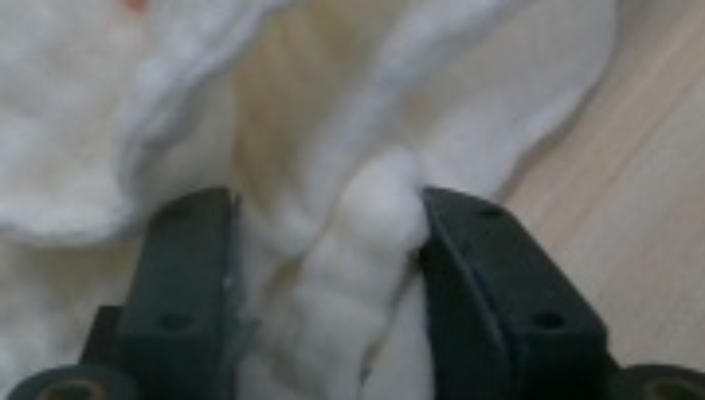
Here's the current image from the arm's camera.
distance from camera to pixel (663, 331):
12.1 centimetres
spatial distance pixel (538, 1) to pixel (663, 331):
4.8 centimetres
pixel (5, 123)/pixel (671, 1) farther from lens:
Pixel (671, 1)
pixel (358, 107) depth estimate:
10.5 centimetres
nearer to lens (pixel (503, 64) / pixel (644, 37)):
Pixel (503, 64)
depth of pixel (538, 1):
12.2 centimetres
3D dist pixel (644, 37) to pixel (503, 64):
3.5 centimetres
